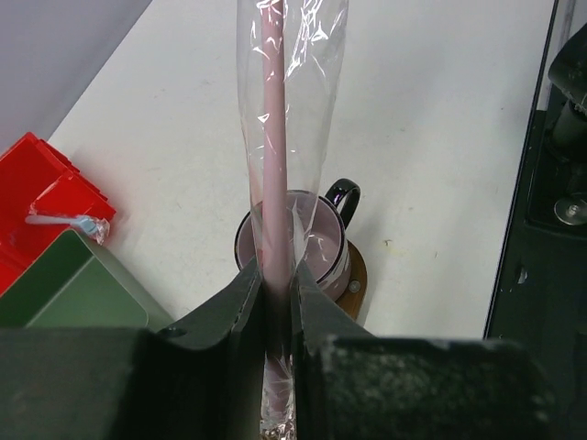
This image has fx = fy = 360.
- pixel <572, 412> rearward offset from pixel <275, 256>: 16.9 cm
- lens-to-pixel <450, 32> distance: 48.4 cm
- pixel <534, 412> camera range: 2.9 cm
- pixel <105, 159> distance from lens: 55.3 cm
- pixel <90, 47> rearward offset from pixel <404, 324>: 33.8 cm
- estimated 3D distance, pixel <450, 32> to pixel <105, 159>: 53.4 cm
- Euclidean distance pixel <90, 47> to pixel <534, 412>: 84.4 cm
